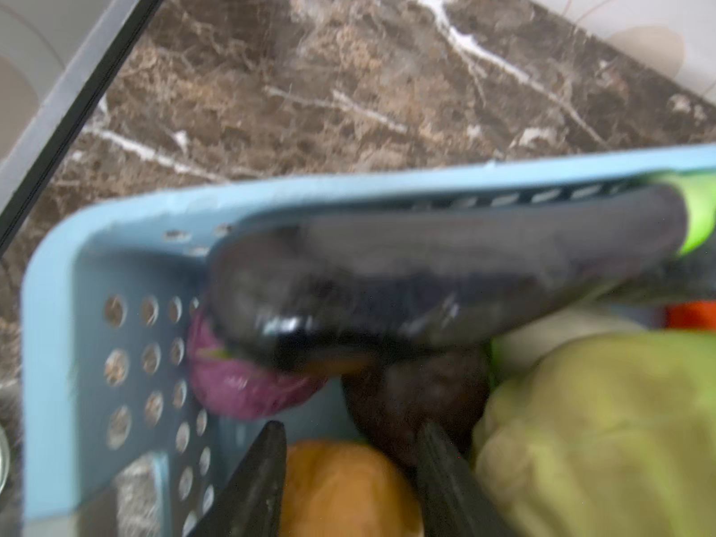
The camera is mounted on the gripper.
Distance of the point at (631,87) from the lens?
0.198 metres.
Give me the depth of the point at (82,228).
0.073 metres.
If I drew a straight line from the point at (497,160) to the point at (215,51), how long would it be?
0.172 metres.
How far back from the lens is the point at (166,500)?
0.103 metres.
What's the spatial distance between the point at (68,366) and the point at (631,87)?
0.307 metres.
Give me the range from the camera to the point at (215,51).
0.167 metres.
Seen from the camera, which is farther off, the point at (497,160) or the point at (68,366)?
The point at (497,160).
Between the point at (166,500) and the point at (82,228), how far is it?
0.091 metres.
